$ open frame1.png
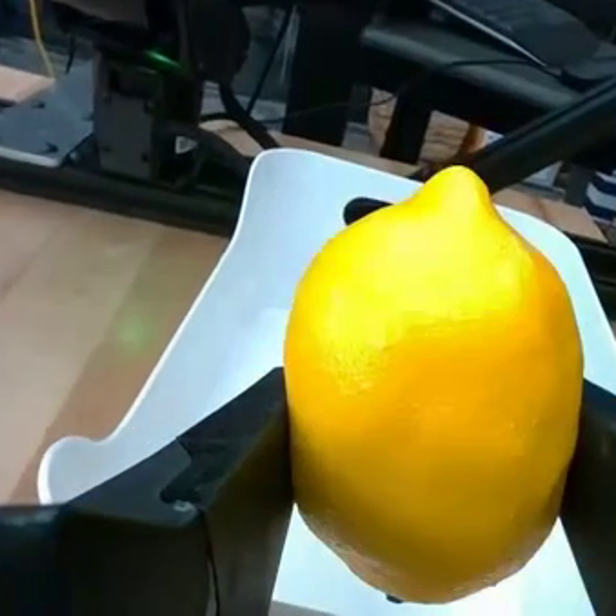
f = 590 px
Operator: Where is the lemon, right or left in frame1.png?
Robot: right
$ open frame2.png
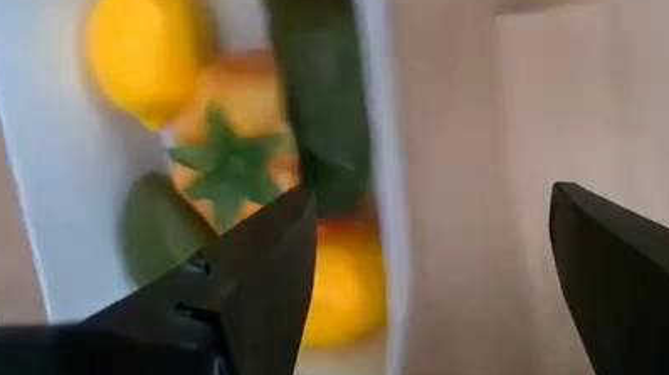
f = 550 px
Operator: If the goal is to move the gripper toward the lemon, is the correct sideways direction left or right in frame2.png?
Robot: left
